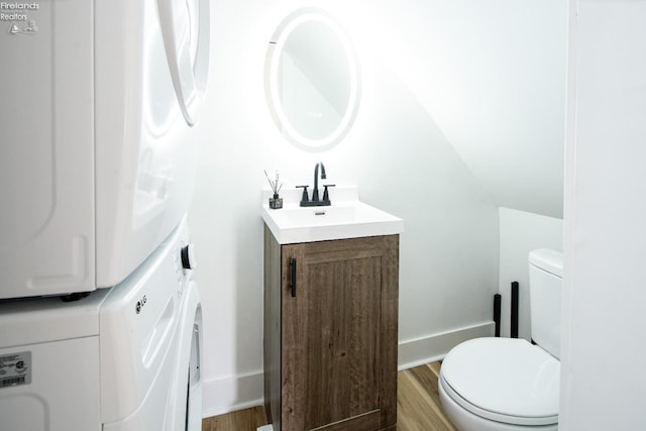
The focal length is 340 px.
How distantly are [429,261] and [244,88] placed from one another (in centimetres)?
146

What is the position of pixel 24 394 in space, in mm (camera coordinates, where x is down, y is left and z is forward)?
(192, 321, 363)

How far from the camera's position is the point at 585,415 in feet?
1.78

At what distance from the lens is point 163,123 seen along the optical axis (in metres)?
0.52

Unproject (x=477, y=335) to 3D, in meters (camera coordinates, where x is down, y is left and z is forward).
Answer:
(0.81, -1.05, 2.28)

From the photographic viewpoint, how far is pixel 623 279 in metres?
0.48

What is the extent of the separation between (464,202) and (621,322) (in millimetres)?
1756

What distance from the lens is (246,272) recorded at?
1718 millimetres

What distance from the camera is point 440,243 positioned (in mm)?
2127

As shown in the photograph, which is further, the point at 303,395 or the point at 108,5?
the point at 303,395

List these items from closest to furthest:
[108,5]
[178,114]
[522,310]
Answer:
[108,5], [178,114], [522,310]

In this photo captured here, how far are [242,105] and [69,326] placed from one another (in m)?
1.42

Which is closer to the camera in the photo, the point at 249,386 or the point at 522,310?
the point at 249,386

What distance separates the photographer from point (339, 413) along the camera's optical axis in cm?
141

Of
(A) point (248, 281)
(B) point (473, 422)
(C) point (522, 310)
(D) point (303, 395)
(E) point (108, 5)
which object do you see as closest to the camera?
(E) point (108, 5)

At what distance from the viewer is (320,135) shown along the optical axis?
1.81 m

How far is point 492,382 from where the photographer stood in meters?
1.25

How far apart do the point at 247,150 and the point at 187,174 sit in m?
0.78

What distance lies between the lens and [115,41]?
0.37 m

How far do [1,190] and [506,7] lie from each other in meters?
1.38

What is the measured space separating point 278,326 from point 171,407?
2.63 feet

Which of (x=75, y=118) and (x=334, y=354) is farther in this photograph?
(x=334, y=354)

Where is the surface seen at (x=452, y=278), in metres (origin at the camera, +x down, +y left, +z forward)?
(0.40, -0.84, 2.18)
